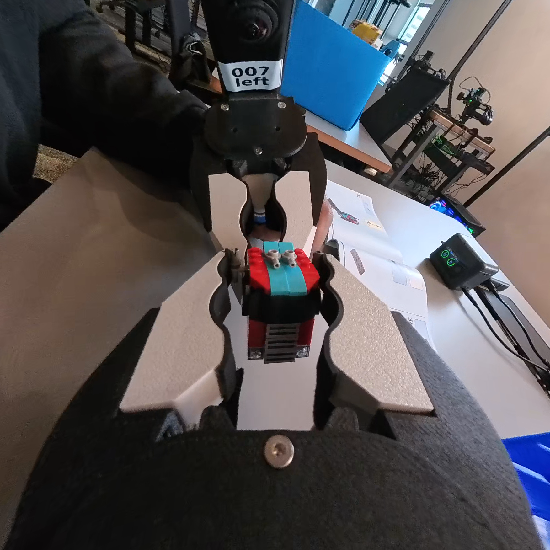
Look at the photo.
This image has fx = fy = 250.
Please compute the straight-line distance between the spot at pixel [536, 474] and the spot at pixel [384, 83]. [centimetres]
Looks like 571.7 cm.

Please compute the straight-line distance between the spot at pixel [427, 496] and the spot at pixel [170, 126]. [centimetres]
Looks like 30.0 cm.

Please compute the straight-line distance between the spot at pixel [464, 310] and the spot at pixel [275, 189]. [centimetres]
Looks like 36.3 cm.

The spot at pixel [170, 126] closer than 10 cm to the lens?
no

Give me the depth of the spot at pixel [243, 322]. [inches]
I'd say 8.1 in.

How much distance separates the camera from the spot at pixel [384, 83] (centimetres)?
437.4 cm, roughly.

